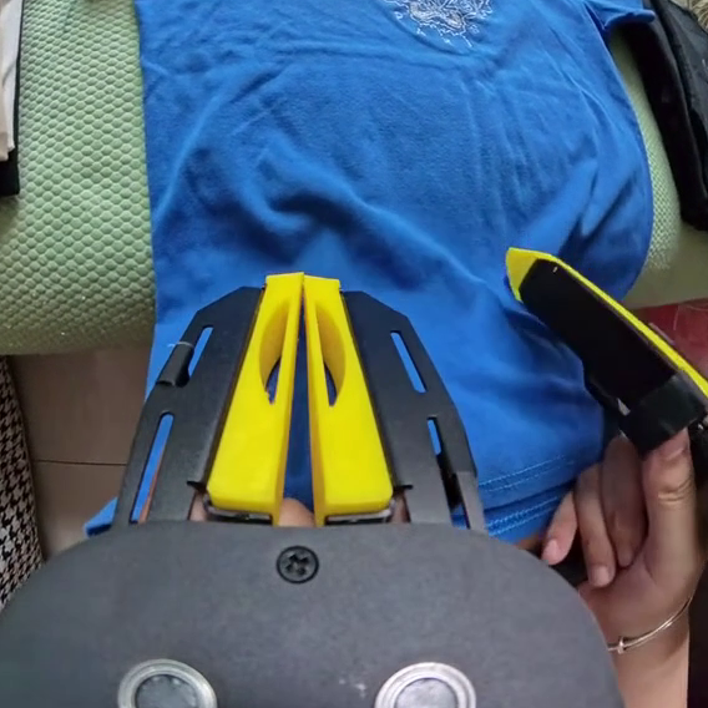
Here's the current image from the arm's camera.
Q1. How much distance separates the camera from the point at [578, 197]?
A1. 22.8 centimeters

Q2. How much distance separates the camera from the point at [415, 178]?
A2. 19.6 centimeters

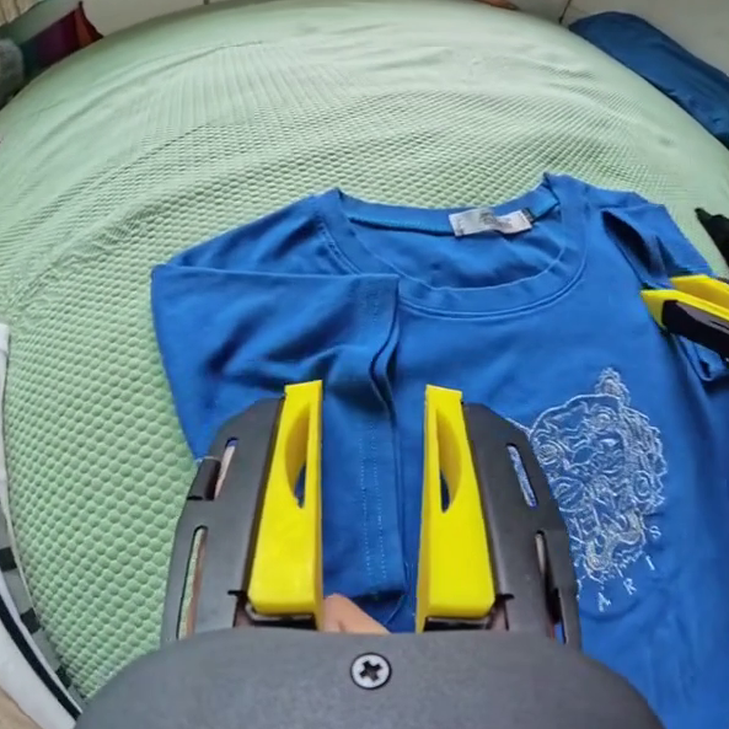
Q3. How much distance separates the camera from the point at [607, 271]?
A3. 22.9 centimeters

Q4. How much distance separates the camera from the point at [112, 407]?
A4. 16.5 centimeters

